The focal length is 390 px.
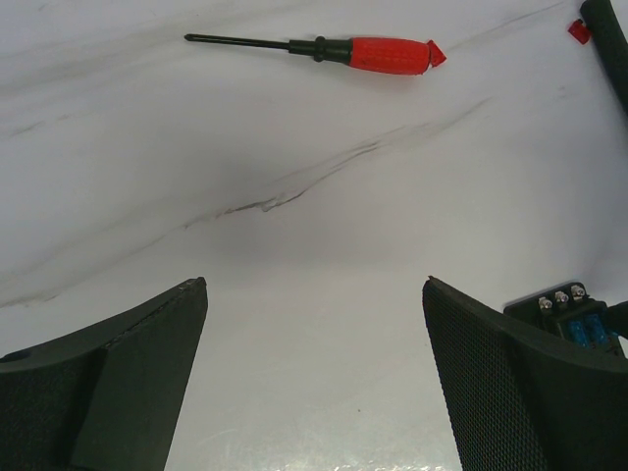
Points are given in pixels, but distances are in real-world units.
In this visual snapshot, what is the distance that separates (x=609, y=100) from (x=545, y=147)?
0.273ft

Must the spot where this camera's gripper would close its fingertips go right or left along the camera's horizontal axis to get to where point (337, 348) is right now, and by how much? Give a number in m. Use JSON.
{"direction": "right", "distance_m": 0.021}

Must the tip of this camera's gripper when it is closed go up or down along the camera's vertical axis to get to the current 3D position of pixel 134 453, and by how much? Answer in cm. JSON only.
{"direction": "down", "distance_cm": 3.6}

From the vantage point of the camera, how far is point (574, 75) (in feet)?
1.03

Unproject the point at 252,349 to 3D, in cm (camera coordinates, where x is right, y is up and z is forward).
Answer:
(-3.7, -6.8, 23.2)

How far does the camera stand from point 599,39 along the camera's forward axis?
0.32m

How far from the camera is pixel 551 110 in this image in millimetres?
306

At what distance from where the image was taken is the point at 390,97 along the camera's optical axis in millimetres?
276

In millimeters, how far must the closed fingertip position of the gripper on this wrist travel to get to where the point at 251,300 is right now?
94

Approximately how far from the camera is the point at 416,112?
279mm

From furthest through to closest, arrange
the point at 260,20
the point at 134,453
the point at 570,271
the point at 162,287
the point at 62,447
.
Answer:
1. the point at 570,271
2. the point at 260,20
3. the point at 162,287
4. the point at 134,453
5. the point at 62,447

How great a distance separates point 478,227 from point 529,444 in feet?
0.72

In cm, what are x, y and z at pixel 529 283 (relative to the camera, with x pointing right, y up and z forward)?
(15.7, -3.4, 27.8)

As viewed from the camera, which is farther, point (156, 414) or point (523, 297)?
point (523, 297)

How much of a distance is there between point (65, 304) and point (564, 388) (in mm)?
237

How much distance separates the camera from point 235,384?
0.23m

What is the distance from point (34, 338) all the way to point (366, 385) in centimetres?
19.4

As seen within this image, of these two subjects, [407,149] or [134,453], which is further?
[407,149]

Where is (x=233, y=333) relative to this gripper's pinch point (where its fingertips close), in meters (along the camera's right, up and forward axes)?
(-0.042, -0.040, 0.081)

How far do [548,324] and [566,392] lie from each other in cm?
23.7

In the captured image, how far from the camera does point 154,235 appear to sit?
230 mm

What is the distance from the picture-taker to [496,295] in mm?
271

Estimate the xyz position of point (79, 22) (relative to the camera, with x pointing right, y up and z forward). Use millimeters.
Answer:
(-147, 135, 238)

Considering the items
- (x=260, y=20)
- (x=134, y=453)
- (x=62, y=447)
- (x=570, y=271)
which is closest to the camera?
(x=62, y=447)

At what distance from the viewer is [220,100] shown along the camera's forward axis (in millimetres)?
250

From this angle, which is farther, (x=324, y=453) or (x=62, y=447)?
(x=324, y=453)

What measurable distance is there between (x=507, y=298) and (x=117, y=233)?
0.26 m
